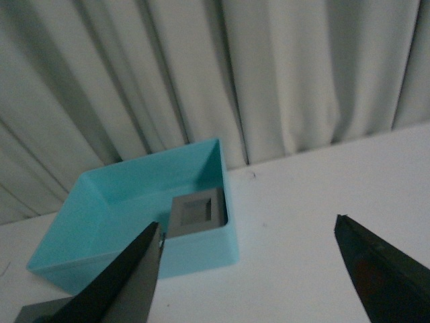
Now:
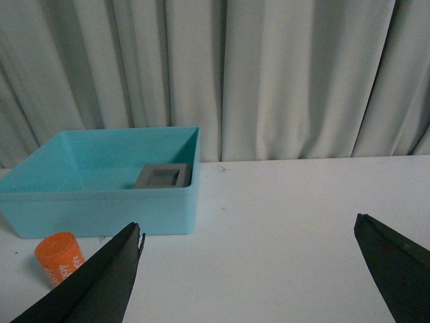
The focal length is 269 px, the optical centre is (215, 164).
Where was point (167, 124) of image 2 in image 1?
[184, 140]
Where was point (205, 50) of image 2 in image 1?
[208, 57]
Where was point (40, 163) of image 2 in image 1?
[71, 215]
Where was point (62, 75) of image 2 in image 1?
[66, 120]
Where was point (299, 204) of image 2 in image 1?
[346, 202]
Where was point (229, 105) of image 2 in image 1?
[246, 108]
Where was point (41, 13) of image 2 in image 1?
[27, 64]
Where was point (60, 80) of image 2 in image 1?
[66, 125]
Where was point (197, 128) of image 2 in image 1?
[217, 140]
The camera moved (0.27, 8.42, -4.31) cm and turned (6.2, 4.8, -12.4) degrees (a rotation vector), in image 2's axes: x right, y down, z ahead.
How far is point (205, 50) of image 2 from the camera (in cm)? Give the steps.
Same point in image 1: (208, 57)
Lens distortion: small
Corrected for the turn = (208, 57) rotated by (-6.2, -4.8, 12.4) degrees = (206, 88)
Parallax in y = 88 - 50 = 38 px
Pixels from centre = 88 - 164 = -76 px
Depth = (focal length * move down - pixels from centre * move ahead) / parallax = (269 * 8.42 - (-76) * (-4.31)) / 38 = (2264.98 - 327.56) / 38 = 1937.42 / 38 = 51.0 cm
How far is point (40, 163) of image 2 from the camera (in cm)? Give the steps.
Same point in image 1: (71, 215)
Lens distortion: small
Corrected for the turn = (71, 215) rotated by (-6.2, -4.8, 12.4) degrees = (26, 212)
Parallax in y = 212 - 163 = 49 px
Pixels from centre = 212 - 164 = 48 px
Depth = (focal length * move down - pixels from centre * move ahead) / parallax = (269 * 8.42 - 48 * (-4.31)) / 49 = (2264.98 - (-206.88)) / 49 = 2471.86 / 49 = 50.4 cm
